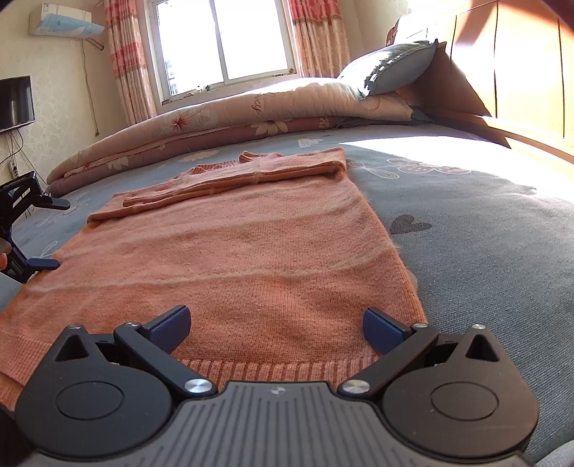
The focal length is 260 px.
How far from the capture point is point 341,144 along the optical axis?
597mm

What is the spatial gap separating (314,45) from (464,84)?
1826mm

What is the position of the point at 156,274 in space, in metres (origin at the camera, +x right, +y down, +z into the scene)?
(-0.109, 0.024, 0.225)

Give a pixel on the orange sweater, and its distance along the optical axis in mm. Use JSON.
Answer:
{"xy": [230, 252], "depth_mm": 240}

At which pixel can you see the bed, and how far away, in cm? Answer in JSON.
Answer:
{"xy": [484, 223], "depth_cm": 20.2}

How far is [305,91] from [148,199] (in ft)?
2.434

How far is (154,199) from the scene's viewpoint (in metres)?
0.431

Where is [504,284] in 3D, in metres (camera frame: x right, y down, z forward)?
(0.160, 0.026, 0.136)

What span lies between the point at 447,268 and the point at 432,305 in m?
0.042

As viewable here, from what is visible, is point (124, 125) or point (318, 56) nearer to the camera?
point (318, 56)

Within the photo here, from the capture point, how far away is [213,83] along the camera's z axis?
231.3 cm

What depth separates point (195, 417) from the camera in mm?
43

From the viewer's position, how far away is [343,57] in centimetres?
187.1

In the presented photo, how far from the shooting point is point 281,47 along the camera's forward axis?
2096 mm

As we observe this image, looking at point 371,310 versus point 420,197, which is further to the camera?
point 420,197

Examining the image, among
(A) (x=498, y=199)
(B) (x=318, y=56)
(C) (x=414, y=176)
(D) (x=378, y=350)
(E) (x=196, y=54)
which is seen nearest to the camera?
(D) (x=378, y=350)

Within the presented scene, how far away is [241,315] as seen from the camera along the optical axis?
0.547 feet

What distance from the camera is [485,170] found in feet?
1.072

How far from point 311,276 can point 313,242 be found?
1.78 inches
